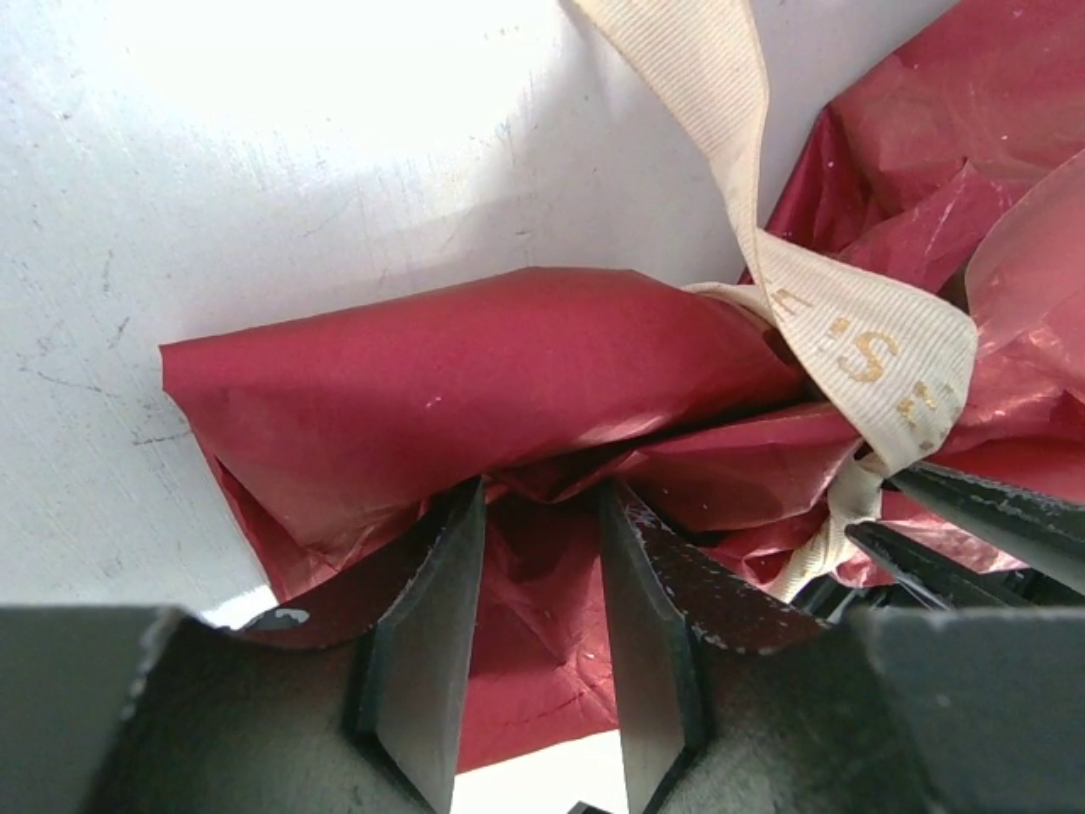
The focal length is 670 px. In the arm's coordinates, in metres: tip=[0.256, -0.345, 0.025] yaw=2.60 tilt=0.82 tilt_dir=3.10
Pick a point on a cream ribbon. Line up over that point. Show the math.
Cream ribbon: pixel (887, 348)
Going straight down, the gripper lands at: (535, 509)
Gap right in the image ≈ 0.036 m
Gap up in the image ≈ 0.045 m
Image right, in the arm's axes = (cos(yaw), sin(yaw)) = (cos(2.60), sin(2.60)) = (-0.857, 0.516)
Image up, in the arm's axes = (-sin(yaw), cos(yaw)) = (-0.516, -0.857)
Move = gap right × image right + gap up × image up = 0.036 × (-0.857, 0.516) + 0.045 × (-0.516, -0.857) = (-0.054, -0.020) m
Goal = tip + move = (0.256, -0.345) + (-0.054, -0.020) = (0.202, -0.365) m
Distance to move = √((-0.054)² + (-0.020)²) = 0.058 m
Lined up already (within 0.02 m)? 0.058 ≥ 0.02, so no
